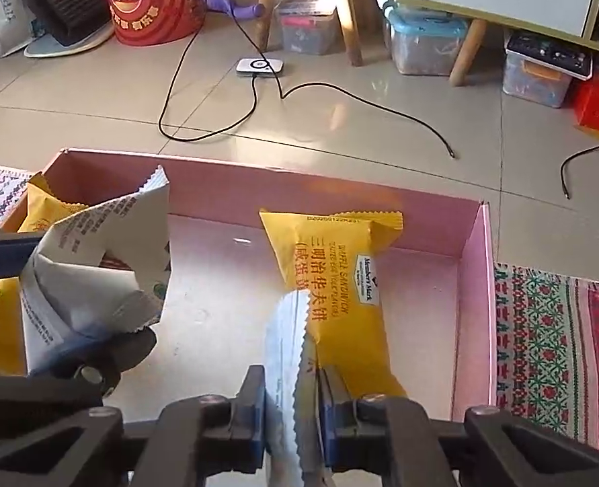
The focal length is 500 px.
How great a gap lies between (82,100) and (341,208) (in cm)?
94.9

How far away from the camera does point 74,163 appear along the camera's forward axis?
28.2cm

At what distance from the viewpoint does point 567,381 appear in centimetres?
22.0

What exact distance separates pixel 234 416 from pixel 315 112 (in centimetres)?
89.3

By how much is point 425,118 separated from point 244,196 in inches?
29.34

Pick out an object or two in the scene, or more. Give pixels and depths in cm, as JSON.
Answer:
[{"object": "yellow snack packet", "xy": [337, 289], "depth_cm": 20.3}, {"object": "pink box", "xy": [471, 276], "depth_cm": 23.7}, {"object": "crumpled white snack packet", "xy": [95, 276], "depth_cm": 15.1}, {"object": "thin white packet", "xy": [293, 397], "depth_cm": 11.2}]

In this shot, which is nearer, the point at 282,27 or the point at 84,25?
the point at 282,27

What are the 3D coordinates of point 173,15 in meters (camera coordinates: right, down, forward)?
(-0.308, -0.564, 1.115)

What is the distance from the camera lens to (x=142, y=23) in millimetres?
1115

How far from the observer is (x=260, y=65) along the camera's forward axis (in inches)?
40.53

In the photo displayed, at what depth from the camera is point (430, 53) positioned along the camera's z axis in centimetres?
99.0

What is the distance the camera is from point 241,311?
253mm

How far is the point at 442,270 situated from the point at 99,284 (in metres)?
0.184

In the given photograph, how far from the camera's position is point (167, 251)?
190 millimetres

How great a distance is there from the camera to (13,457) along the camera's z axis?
0.066 meters

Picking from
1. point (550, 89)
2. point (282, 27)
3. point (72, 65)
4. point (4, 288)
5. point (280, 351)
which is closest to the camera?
point (280, 351)

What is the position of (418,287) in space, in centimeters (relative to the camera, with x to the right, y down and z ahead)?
(6.3, 2.3, 26.1)

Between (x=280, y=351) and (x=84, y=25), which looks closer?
(x=280, y=351)
